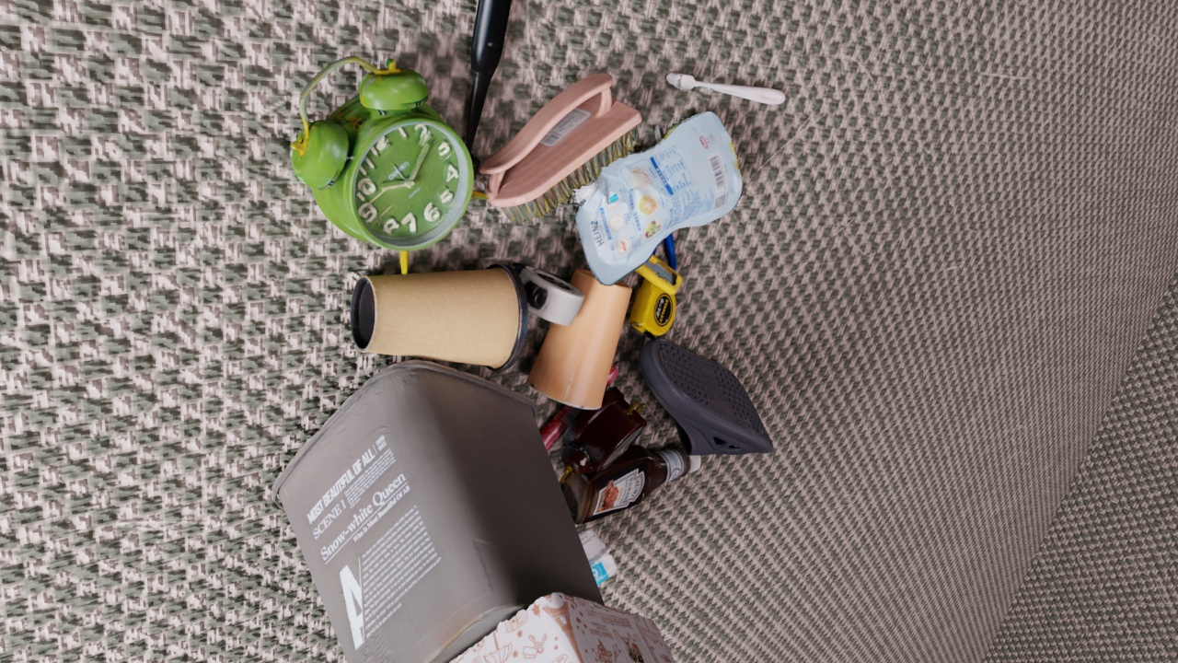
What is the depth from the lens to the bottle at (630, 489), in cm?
100.6
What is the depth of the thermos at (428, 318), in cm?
70.2
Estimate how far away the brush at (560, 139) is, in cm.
71.0
